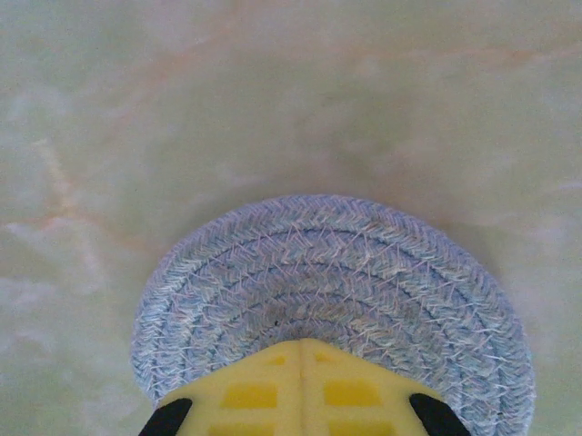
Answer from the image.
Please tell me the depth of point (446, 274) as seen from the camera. 0.085 m
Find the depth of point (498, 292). 0.085 m
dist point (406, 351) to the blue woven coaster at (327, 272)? 0.030 m
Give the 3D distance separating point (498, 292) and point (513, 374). 0.023 m
